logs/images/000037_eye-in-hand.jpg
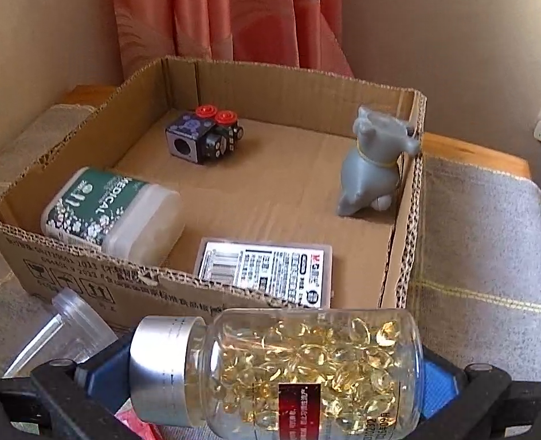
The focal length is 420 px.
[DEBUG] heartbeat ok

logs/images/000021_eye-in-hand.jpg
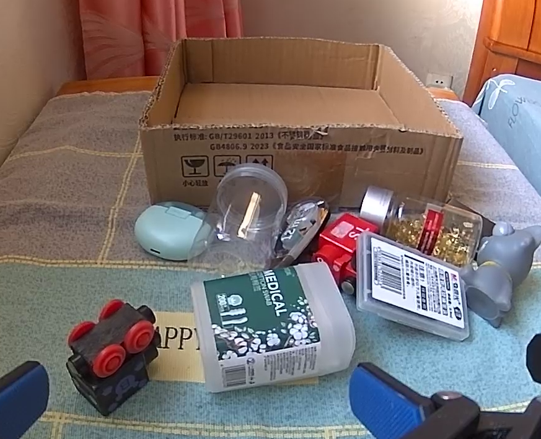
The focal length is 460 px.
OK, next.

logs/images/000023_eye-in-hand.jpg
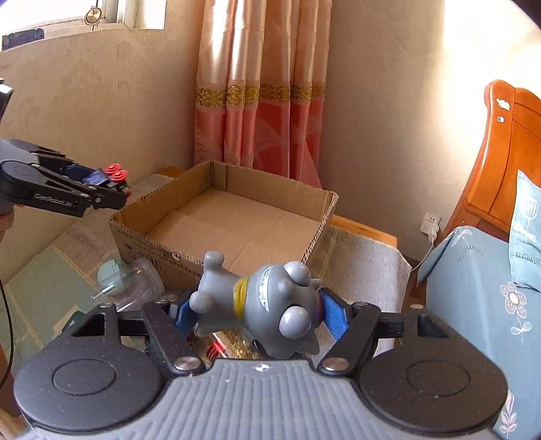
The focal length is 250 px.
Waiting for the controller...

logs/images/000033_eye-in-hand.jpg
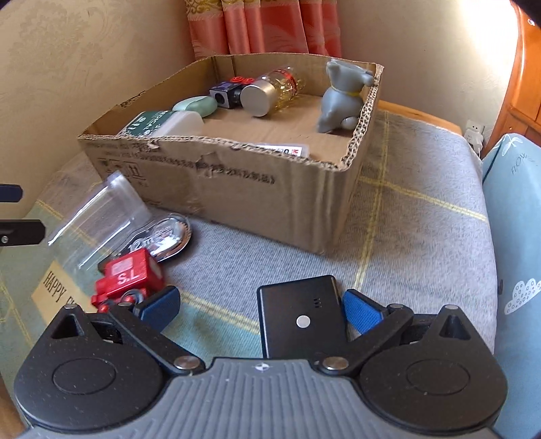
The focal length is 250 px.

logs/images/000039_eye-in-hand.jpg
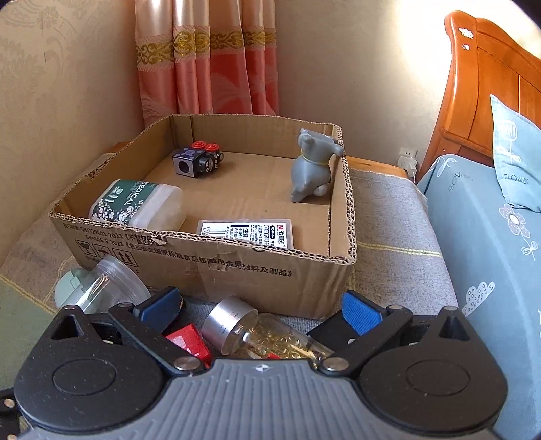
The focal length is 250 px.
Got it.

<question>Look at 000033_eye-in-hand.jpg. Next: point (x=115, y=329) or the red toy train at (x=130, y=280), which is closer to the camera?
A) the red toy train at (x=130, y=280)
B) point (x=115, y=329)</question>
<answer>B</answer>
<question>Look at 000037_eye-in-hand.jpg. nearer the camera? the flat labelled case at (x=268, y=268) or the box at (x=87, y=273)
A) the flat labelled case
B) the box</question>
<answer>B</answer>
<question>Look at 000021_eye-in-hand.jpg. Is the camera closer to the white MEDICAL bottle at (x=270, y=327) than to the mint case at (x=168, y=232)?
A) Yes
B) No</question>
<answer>A</answer>
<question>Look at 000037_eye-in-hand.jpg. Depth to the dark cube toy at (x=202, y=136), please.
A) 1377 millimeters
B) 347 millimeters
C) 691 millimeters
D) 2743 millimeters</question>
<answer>B</answer>
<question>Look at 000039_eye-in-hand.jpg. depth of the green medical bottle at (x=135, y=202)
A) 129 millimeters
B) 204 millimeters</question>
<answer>B</answer>
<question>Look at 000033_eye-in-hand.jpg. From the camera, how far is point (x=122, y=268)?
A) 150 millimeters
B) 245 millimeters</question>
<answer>A</answer>
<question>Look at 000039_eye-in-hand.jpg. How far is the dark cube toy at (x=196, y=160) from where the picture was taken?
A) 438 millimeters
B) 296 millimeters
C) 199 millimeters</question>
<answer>B</answer>
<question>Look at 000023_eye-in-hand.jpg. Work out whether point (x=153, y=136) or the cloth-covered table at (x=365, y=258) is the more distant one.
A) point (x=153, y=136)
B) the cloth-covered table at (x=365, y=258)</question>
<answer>A</answer>
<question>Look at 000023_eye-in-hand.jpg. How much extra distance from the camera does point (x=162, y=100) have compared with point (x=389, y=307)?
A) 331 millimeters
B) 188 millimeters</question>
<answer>B</answer>
